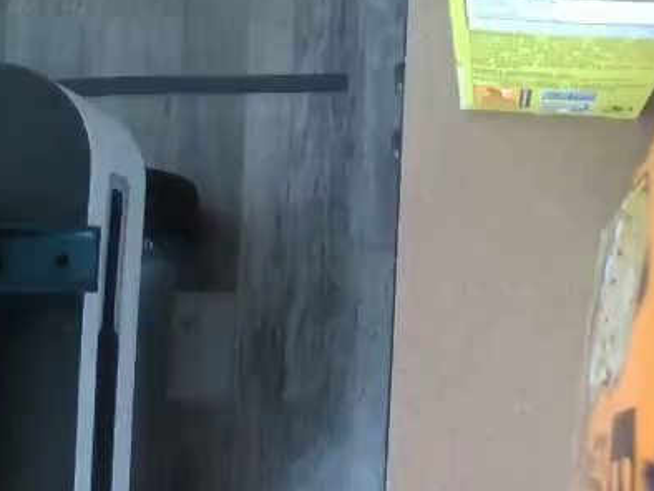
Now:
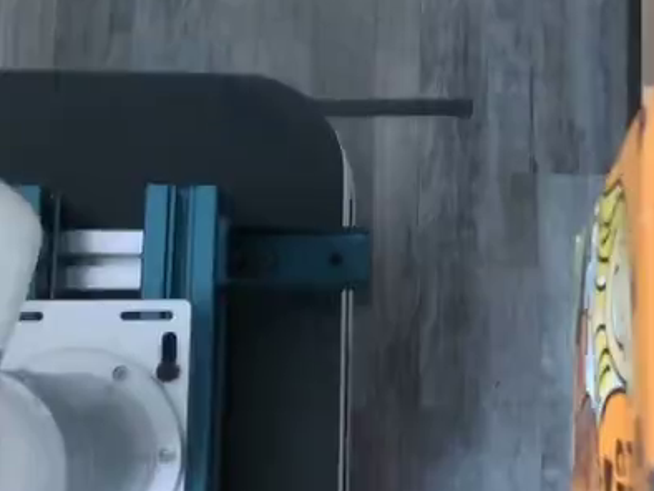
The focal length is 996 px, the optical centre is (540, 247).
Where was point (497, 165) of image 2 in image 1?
[372, 143]
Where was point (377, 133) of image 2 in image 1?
[248, 111]
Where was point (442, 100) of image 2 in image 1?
[316, 75]
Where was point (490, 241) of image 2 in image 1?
[363, 224]
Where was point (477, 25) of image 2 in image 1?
out of view
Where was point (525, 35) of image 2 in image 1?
[406, 4]
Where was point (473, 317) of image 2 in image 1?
[343, 305]
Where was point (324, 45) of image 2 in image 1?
[196, 19]
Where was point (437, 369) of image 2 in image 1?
[303, 359]
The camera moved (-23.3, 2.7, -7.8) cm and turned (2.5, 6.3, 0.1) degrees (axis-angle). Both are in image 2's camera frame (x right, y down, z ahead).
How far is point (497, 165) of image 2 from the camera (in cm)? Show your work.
Same point in image 1: (372, 143)
Lens distortion: small
With the camera's turn undone = (372, 143) rotated by (-2.5, -6.3, -0.1) degrees = (257, 185)
Disparity in x = 257 - 497 = -240 px
Pixels from centre = 257 - 540 = -283 px
Depth = (focal length * move right - pixels from centre * move ahead) / disparity = (996 * (-23.3) - (-283) * (-7.8)) / (-240) = (-23206.8 - 2207.4) / (-240) = -25414.2 / (-240) = 105.9 cm
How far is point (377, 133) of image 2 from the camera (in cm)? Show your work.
Same point in image 1: (248, 111)
Lens distortion: small
With the camera's turn undone = (248, 111) rotated by (-2.5, -6.3, -0.1) degrees = (126, 151)
Disparity in x = 126 - 377 = -251 px
Pixels from centre = 126 - 540 = -414 px
Depth = (focal length * move right - pixels from centre * move ahead) / disparity = (996 * (-23.3) - (-414) * (-7.8)) / (-251) = (-23206.8 - 3229.2) / (-251) = -26436 / (-251) = 105.3 cm
